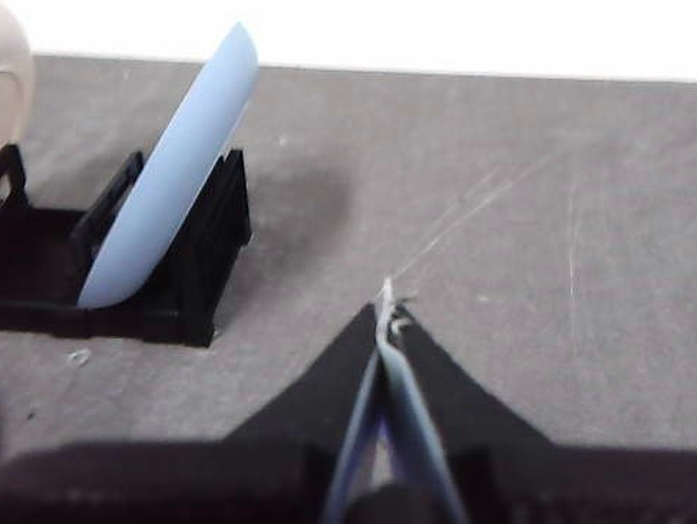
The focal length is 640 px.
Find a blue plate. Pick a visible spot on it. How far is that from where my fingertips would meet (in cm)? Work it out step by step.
Where the fingertips would meet: pixel (385, 319), depth: about 13.4 cm
Blue plate: pixel (174, 183), depth: about 31.8 cm
Ahead = object depth - fingertip depth = 31.8 - 13.4 = 18.4 cm
Right of the fingertips: about -10.4 cm
Down from the fingertips: about -3.1 cm
Straight-line distance = sqrt(ahead^2 + right^2 + down^2) = sqrt(18.4^2 + (-10.4)^2 + (-3.1)^2) = 21.4 cm
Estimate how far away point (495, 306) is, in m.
0.445
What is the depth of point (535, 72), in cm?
78.1
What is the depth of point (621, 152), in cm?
63.3
